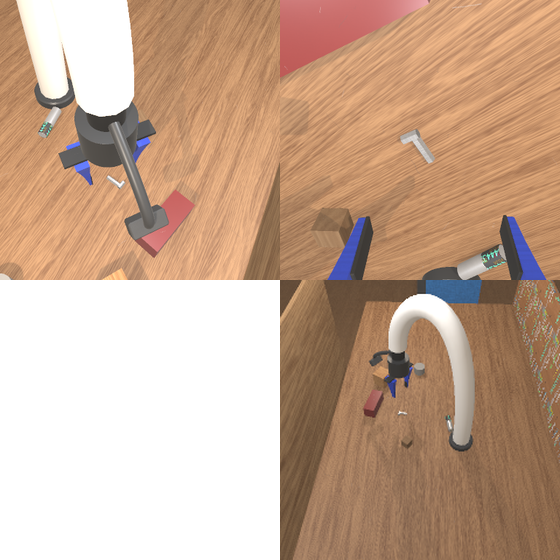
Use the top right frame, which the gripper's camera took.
**Tell me how far into the scene the cube @ [333, 227] sits, measured from the camera. (Unit: cm)**
26.9 cm

**In three-dimensional space, how far apart are the point at [380, 82] and the point at [329, 174] in cm?**
12.0 cm

**Can you tell how far the hex key @ [419, 143] is from the camera in cm?**
21.5 cm

**I'd like the distance from the camera to the battery @ [482, 262]. (Unit: cm)**
30.3 cm

**I'd like the distance from the camera to the point at [380, 82]. (Unit: cm)**
19.4 cm

**Checking: how far is the point at [529, 243] from the battery @ [482, 262] in cm?**
6.4 cm

**Find how much deeper the point at [534, 189] is than the point at [483, 83] in this image. (Unit: cm)**
6.0 cm

